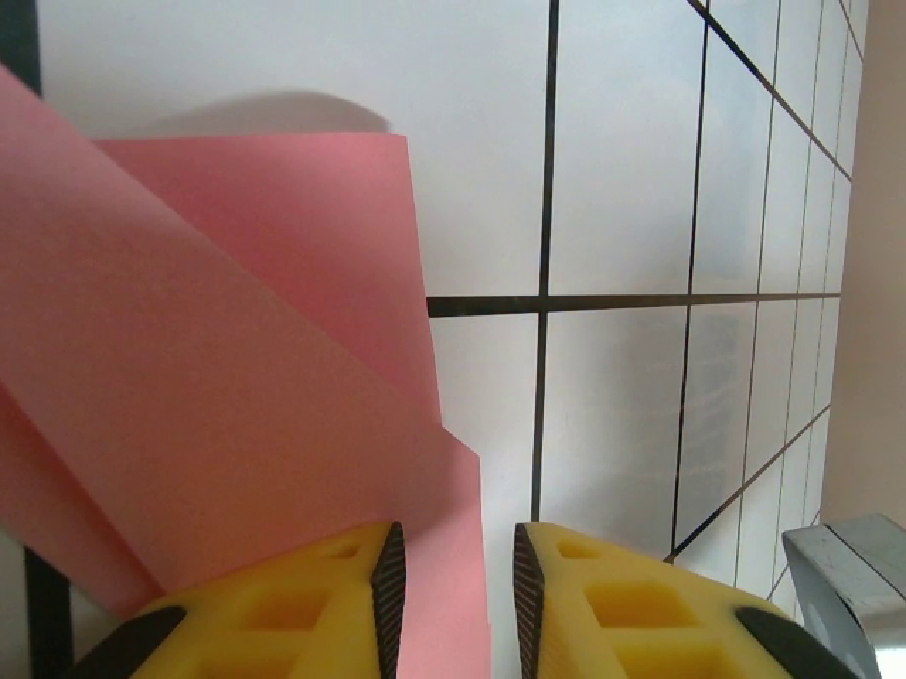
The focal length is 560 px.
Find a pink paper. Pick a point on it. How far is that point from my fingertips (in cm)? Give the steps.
Where the fingertips would meet: at (458, 546), depth ≈ 9.4 cm
Pink paper: at (224, 434), depth ≈ 7.0 cm
Ahead = object depth - fingertip depth = 7.0 - 9.4 = -2.4 cm
Right of the fingertips ≈ -3.0 cm
Down from the fingertips ≈ -2.3 cm
Straight-line distance = √(ahead² + right² + down²) = √((-2.4)² + (-3.0)² + (-2.3)²) = 4.5 cm
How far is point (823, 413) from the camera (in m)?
0.482
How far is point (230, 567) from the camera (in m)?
0.072
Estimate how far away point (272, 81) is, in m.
0.077
